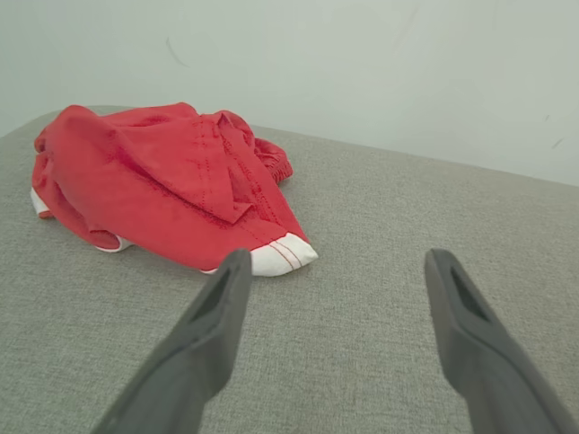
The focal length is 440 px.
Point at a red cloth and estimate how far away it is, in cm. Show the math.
Location: (160, 174)
Edges: (35, 190), (276, 184)
Size in pixels = sqrt((276 - 35)^2 + (190 - 184)^2) = 241 px
Actual size: about 14.8 cm
Distance = focal length * actual size / size in pixels = 440 * 14.8 / 241 = 27.0 cm
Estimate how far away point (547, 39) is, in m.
0.558
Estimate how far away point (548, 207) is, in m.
0.407
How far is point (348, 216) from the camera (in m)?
0.328
